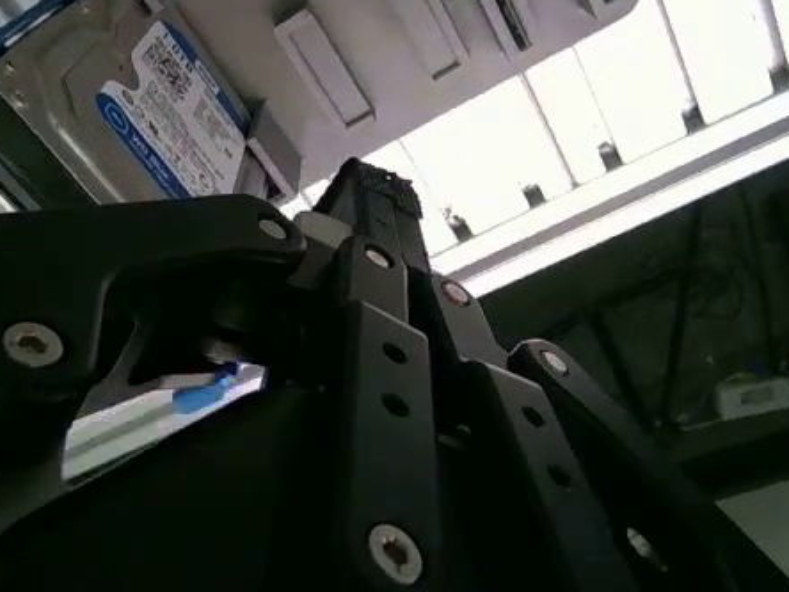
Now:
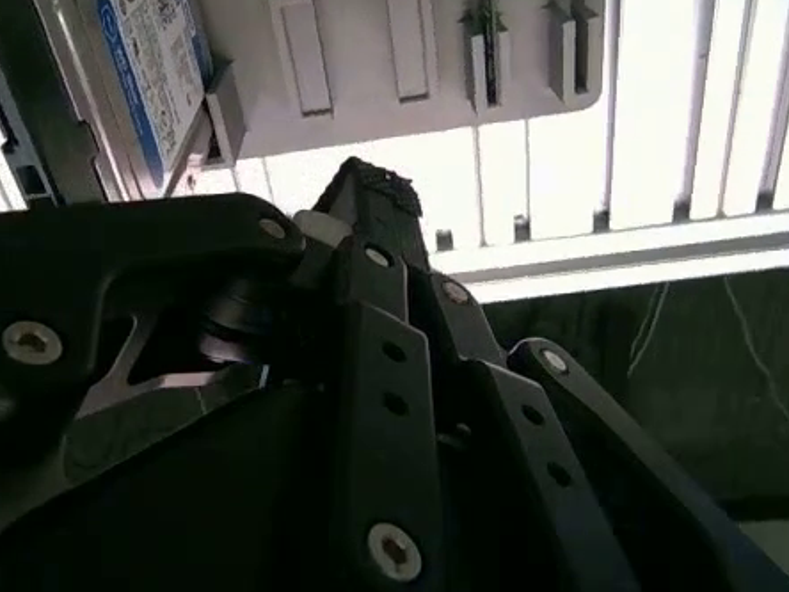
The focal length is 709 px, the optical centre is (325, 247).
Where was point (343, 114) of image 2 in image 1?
[385, 111]
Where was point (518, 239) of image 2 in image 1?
[609, 168]
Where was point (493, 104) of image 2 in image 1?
[523, 47]
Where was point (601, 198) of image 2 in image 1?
[686, 95]
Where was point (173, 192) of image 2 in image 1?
hidden
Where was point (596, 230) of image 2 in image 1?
[690, 130]
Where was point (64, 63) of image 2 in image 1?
[79, 171]
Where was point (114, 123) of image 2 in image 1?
hidden
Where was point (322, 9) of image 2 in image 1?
[329, 21]
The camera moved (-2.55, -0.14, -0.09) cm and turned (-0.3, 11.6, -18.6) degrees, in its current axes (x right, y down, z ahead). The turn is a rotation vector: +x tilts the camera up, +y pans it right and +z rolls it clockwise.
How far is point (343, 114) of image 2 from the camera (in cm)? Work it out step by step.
In image 1: (385, 111)
Lens distortion: small
Corrected for the turn = (385, 111) rotated by (0.3, -11.6, 18.6) degrees = (284, 111)
Shift in x = 284 - 343 = -59 px
Pixels from centre = 284 - 325 = -41 px
Depth = (focal length · move right - pixels from centre · move ahead) / shift = (709 · (-2.55) - (-41) · (-0.09)) / (-59) = (-1807.95 - 3.69) / (-59) = -1811.64 / (-59) = 30.7 cm
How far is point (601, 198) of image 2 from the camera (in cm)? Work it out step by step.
In image 1: (686, 95)
Lens distortion: small
Corrected for the turn = (686, 95) rotated by (0.3, -11.6, 18.6) degrees = (549, 195)
Shift in x = 549 - 601 = -52 px
Pixels from centre = 549 - 325 = 224 px
Depth = (focal length · move right - pixels from centre · move ahead) / shift = (709 · (-2.55) - 224 · (-0.09)) / (-52) = (-1807.95 - (-20.16)) / (-52) = -1787.79 / (-52) = 34.4 cm
